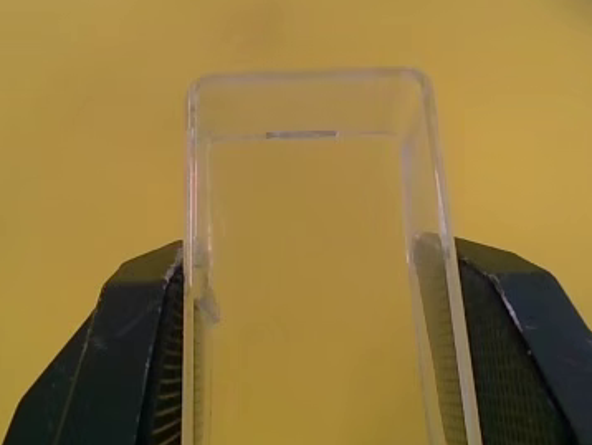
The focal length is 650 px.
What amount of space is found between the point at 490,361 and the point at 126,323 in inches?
1.63

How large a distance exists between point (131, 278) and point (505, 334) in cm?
4.3

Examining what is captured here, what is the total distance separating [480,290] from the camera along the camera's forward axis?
3.17 inches

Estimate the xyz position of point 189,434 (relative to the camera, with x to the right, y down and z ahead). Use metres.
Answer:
(-0.013, 0.025, 0.077)

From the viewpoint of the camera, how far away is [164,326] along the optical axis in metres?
0.07

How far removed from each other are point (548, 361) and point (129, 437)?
4.2cm

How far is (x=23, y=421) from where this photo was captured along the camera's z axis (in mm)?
63

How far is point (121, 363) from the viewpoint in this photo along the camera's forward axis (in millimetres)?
67

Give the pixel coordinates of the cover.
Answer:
[319,308]

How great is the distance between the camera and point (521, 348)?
0.227ft

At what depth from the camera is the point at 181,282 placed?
8.3 cm

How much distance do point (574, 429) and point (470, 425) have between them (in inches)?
0.68

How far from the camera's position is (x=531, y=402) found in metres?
0.07

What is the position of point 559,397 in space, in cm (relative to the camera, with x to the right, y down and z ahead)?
(2.5, 1.7, 6.3)

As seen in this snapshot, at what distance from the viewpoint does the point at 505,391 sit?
7.2 cm
